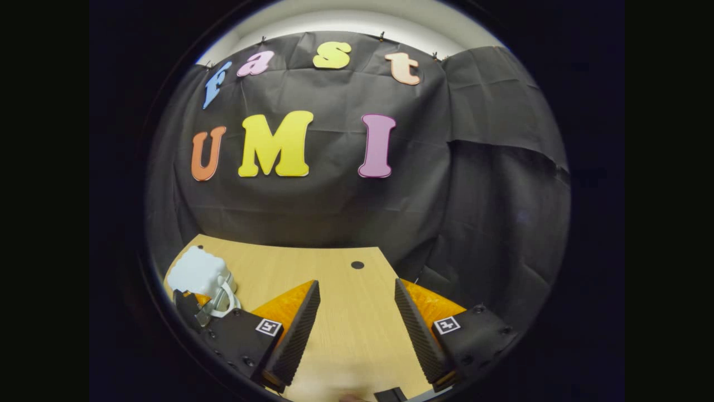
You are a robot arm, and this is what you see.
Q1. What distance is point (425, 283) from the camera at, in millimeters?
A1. approx. 937 millimeters

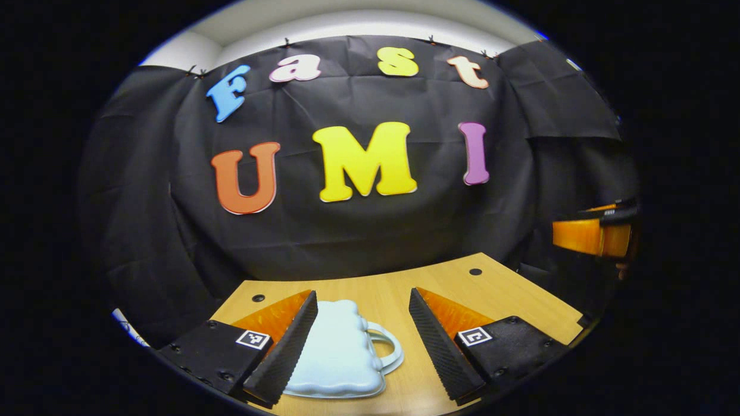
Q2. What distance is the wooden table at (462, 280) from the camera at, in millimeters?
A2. approx. 556 millimeters

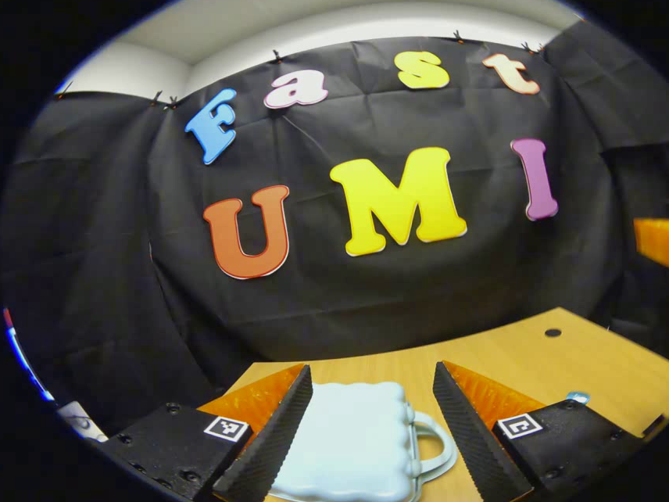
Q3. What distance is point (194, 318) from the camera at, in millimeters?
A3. approx. 786 millimeters

